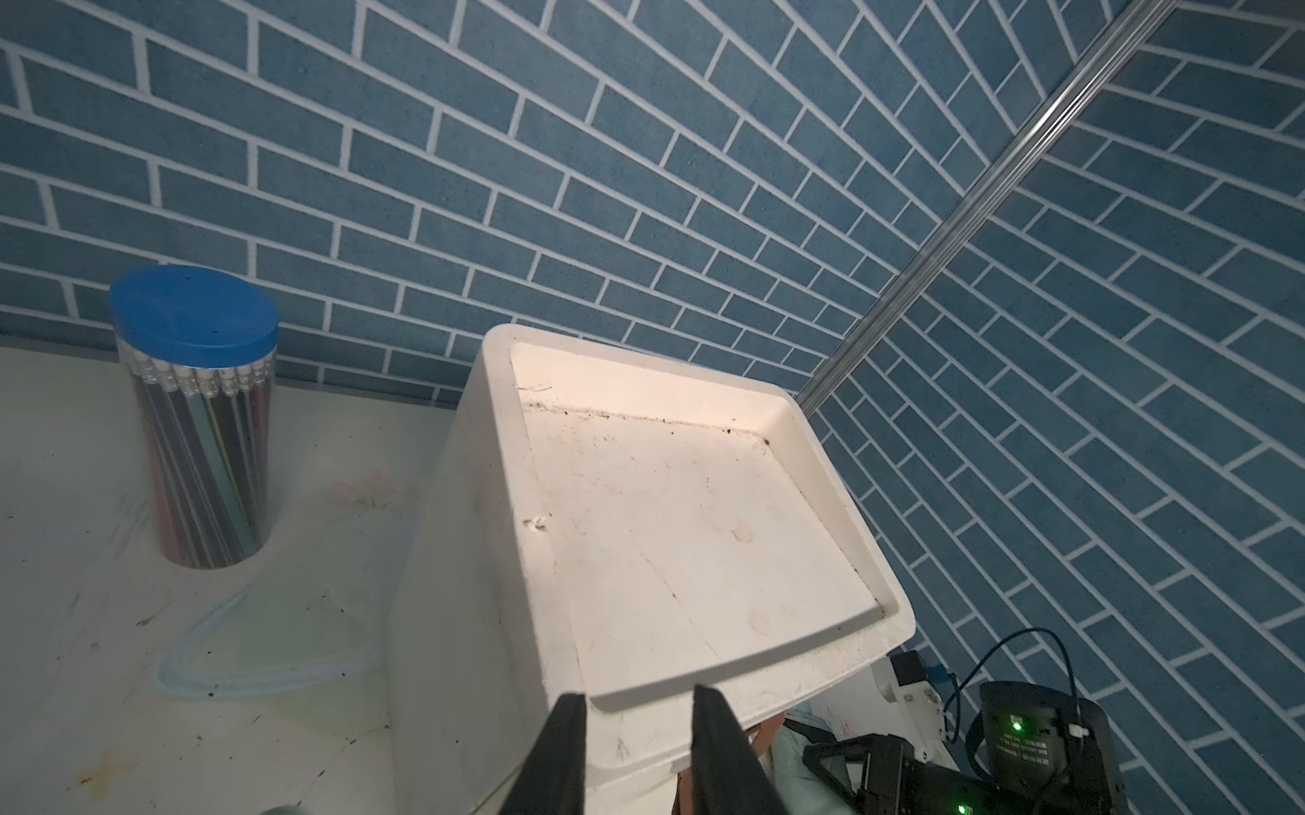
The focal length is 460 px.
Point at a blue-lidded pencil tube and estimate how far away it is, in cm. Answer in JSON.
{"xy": [192, 318], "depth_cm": 24.5}
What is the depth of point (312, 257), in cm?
43.7
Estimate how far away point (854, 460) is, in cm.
79.7
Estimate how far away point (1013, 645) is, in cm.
60.3
